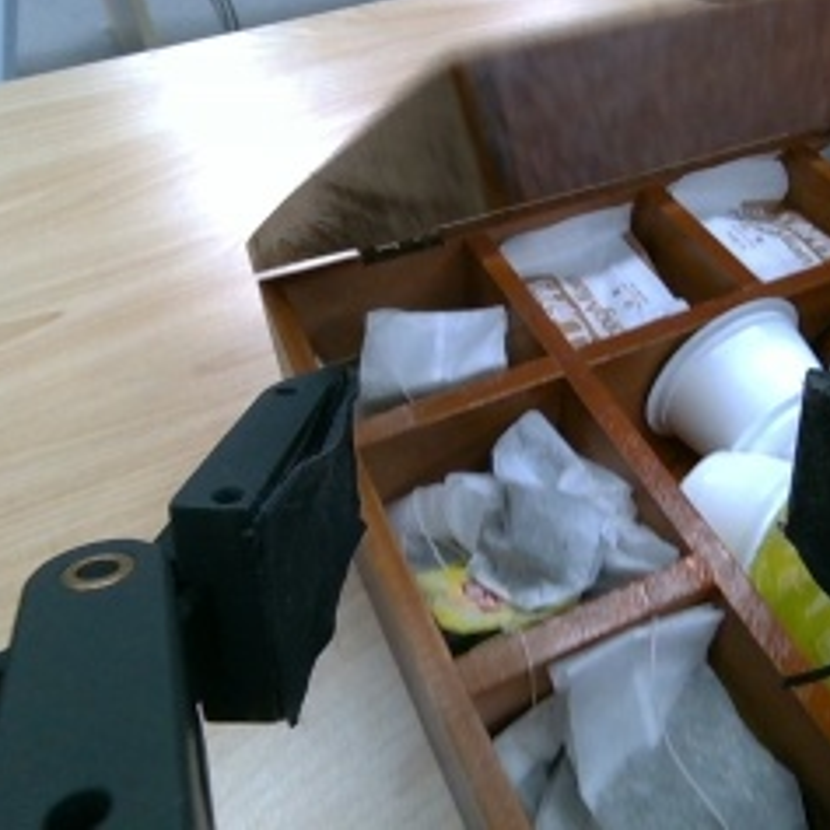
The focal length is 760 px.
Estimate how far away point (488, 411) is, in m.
0.19
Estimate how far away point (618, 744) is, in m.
0.15
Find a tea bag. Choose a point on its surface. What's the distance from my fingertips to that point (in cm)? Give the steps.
Where the fingertips would meet: pixel (565, 460), depth: about 11.4 cm
Tea bag: pixel (432, 348), depth: about 20.8 cm
Ahead = object depth - fingertip depth = 20.8 - 11.4 = 9.4 cm
Right of the fingertips: about -2.8 cm
Down from the fingertips: about -2.4 cm
Straight-line distance = sqrt(ahead^2 + right^2 + down^2) = sqrt(9.4^2 + (-2.8)^2 + (-2.4)^2) = 10.1 cm
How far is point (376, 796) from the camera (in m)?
0.18
